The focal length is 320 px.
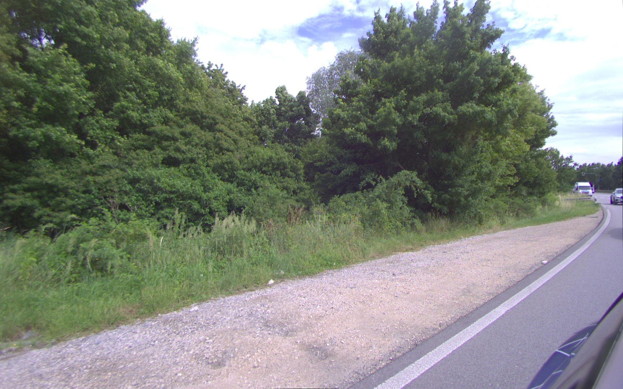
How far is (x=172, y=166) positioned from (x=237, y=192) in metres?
2.06

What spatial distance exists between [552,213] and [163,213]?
20002 mm

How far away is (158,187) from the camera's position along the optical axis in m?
8.72

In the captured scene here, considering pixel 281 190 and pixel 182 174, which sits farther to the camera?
pixel 281 190

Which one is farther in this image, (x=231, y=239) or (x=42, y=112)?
(x=42, y=112)

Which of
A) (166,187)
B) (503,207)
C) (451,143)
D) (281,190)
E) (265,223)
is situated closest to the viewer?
(265,223)

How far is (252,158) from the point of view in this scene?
434 inches

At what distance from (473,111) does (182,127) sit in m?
10.4

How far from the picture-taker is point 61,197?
333 inches

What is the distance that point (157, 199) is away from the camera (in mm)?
8551

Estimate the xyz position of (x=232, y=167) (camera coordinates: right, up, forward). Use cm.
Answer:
(-253, 74, 1082)

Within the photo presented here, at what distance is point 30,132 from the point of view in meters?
8.41

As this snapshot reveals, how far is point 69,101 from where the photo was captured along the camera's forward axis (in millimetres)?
9099

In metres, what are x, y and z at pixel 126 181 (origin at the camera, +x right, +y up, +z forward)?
(-5.02, 0.25, 8.93)

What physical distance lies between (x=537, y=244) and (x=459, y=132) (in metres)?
6.89

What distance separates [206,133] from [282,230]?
14.6 feet

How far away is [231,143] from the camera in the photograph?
37.0 ft

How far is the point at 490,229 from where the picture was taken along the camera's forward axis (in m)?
13.6

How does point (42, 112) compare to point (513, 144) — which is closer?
point (42, 112)

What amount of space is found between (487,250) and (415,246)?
1992 millimetres

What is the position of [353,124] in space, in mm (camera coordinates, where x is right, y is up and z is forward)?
(1913, 2665, 13397)

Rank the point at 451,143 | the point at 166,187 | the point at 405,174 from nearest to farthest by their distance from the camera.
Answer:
the point at 166,187 → the point at 405,174 → the point at 451,143

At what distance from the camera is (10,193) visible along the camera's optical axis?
9019mm
